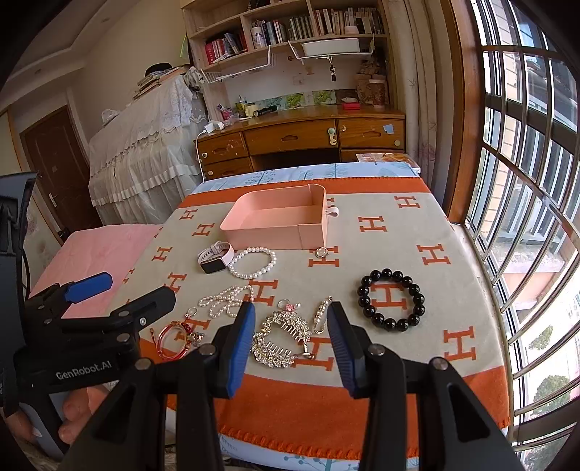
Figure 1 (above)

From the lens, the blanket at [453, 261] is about 10.7 inches away.
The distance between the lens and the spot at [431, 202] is 15.2 inches.
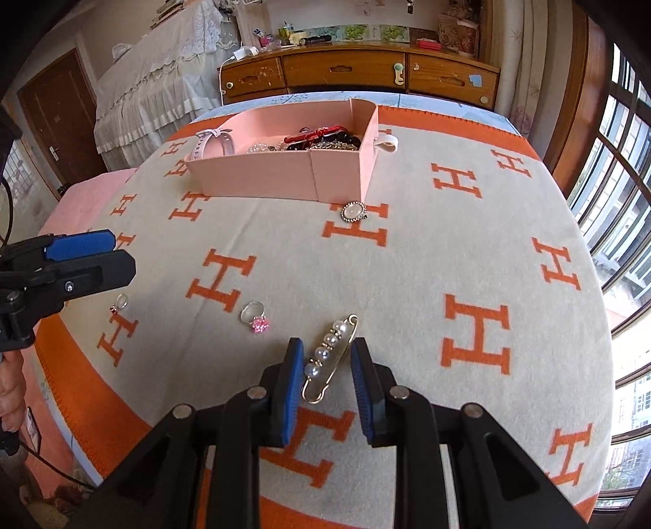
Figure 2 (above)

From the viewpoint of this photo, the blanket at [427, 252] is 6.3 inches away.
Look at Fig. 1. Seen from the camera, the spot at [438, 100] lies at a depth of 25.4 inches.
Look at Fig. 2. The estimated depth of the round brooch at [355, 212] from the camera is 7.1 inches.
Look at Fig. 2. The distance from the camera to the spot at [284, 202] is 8.0 inches.
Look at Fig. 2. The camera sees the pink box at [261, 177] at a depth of 7.5 inches.
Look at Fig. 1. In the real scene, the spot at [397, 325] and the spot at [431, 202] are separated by 11.8 inches, point to point.
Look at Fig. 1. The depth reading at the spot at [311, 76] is 46.6 inches.
